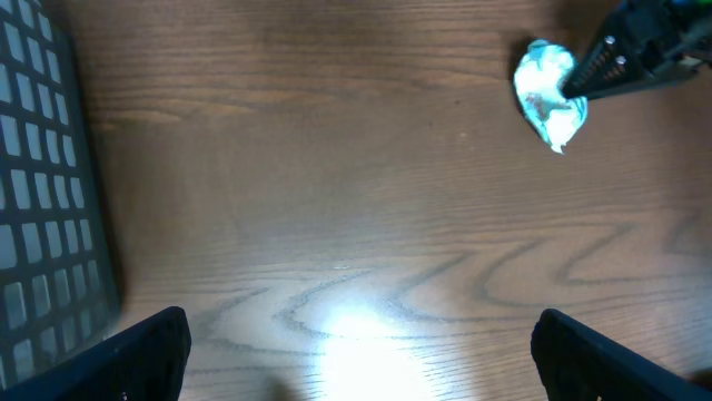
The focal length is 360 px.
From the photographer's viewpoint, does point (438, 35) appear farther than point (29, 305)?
Yes

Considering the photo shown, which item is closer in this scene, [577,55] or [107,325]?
[107,325]

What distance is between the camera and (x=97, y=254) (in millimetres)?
330

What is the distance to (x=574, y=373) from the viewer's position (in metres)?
0.08

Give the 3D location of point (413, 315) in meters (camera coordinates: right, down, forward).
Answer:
(0.058, 0.122, 0.387)

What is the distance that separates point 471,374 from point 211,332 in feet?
0.92

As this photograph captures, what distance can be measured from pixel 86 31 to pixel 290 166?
24.2 cm

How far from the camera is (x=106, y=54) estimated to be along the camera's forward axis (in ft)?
1.17

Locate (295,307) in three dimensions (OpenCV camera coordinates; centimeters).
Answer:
(-6.6, 11.1, 37.5)

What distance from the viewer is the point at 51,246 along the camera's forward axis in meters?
0.26

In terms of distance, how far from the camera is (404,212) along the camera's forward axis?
1.266 ft

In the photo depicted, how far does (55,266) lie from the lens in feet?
0.85

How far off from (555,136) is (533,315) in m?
0.20

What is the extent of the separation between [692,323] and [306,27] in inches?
21.69

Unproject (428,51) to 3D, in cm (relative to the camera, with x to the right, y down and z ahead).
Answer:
(7.5, -16.1, 38.8)

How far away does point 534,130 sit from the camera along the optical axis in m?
0.40

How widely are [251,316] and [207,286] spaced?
0.179 ft

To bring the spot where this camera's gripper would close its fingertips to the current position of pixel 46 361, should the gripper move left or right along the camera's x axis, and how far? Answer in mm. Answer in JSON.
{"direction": "left", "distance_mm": 202}

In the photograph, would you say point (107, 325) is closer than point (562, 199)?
Yes

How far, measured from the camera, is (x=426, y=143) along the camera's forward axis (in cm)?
38.8

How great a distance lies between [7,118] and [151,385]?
259mm

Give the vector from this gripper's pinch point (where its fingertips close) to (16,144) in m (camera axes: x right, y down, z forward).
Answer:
(-0.229, -0.072, 0.145)

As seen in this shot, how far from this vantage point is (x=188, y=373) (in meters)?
0.36

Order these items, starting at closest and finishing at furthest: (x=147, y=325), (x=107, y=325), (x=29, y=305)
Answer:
(x=147, y=325), (x=29, y=305), (x=107, y=325)

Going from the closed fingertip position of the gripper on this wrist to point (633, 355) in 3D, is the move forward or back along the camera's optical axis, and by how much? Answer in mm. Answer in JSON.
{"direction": "back", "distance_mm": 27}

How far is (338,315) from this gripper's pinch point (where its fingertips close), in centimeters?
29.8

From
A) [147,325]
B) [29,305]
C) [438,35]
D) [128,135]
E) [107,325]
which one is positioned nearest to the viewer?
[147,325]
